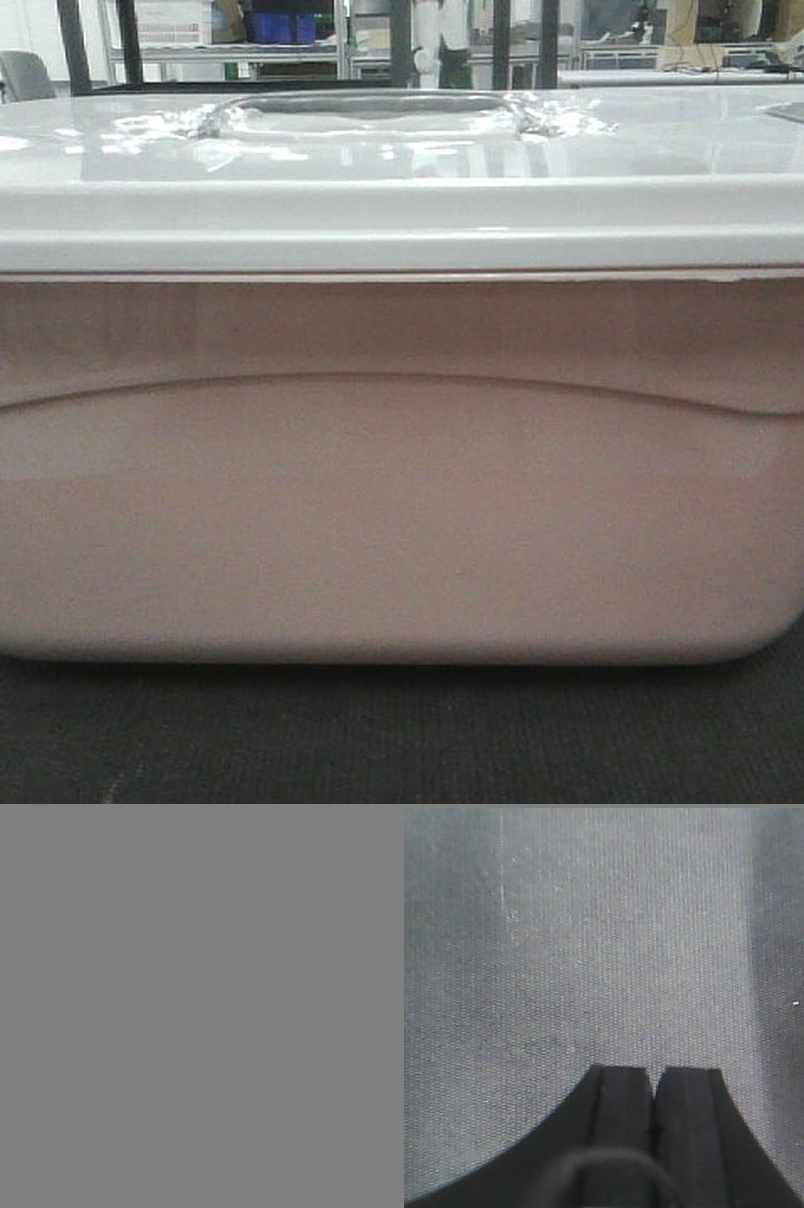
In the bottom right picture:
Question: Need depth of the surface at (514, 1071) from the camera. Measure in centimetres. Just the number.
Answer: 25.7

Question: Give me the range from the camera to the surface at (478, 947). Measure in centimetres. Just the number.
Answer: 26.4

Question: does the camera sit more than 37 cm from the surface at (783, 1002)
Answer: no

Question: distance the surface at (783, 1002) and the surface at (497, 1138)
Measure in centimetres. Just the number.
Answer: 15.8

Question: Which one is farther, camera-wise: the surface at (580, 1146) or the surface at (620, 1005)?
Answer: surface at (620, 1005)

